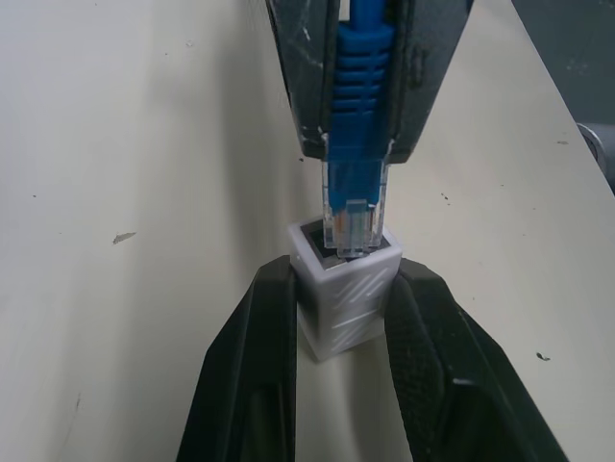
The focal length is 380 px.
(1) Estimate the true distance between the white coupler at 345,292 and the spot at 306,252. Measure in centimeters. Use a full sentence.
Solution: The white coupler at 345,292 and the spot at 306,252 are 1.2 cm apart.
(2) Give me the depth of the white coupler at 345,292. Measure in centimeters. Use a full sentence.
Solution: The camera sees the white coupler at 345,292 at a depth of 8.1 cm.
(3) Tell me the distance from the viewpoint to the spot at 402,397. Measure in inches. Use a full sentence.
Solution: The spot at 402,397 is at a depth of 3.1 in.
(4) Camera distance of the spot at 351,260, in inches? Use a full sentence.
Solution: The z-distance from the camera to the spot at 351,260 is 3.1 in.
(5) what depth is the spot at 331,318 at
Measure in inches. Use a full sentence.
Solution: Looking through the camera, the spot at 331,318 is about 3.4 in away.
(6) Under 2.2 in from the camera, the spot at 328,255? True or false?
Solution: False
